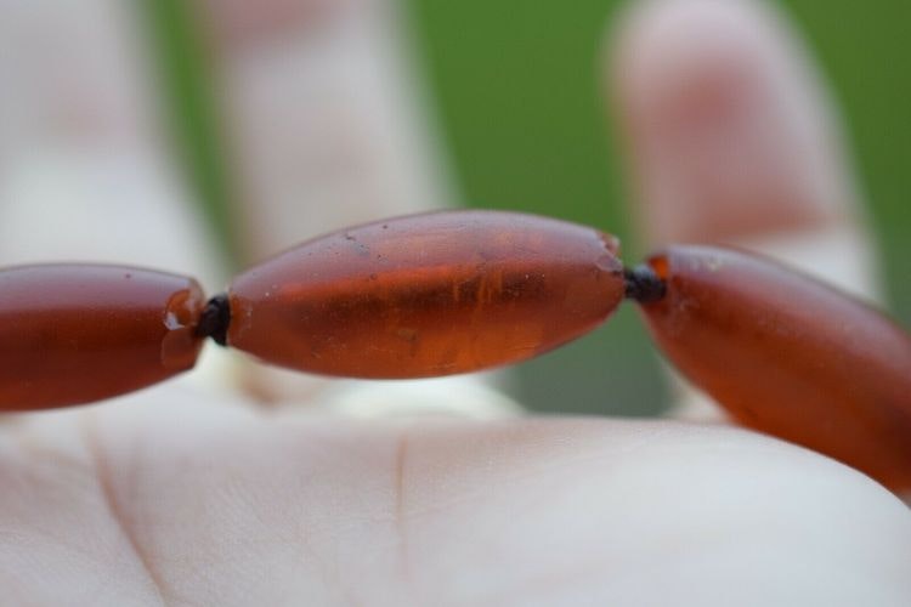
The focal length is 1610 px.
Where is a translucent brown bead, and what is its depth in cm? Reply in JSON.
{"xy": [428, 295], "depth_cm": 12.2}
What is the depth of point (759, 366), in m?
0.128
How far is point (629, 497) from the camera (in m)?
0.116
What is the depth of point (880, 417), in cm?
12.7
